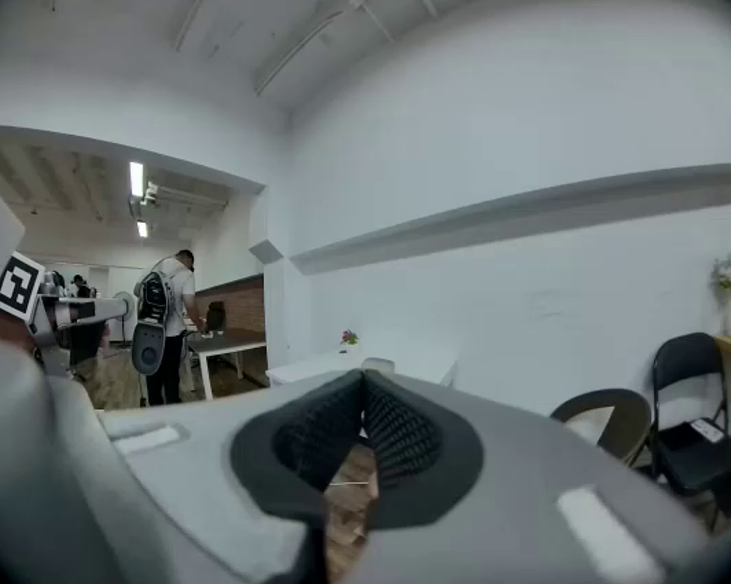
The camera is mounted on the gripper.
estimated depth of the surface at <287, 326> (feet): 5.3
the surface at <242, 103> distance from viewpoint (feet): 4.4
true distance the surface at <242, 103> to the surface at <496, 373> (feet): 9.5
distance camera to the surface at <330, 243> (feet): 4.5
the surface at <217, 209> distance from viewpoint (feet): 10.3
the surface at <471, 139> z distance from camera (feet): 2.6
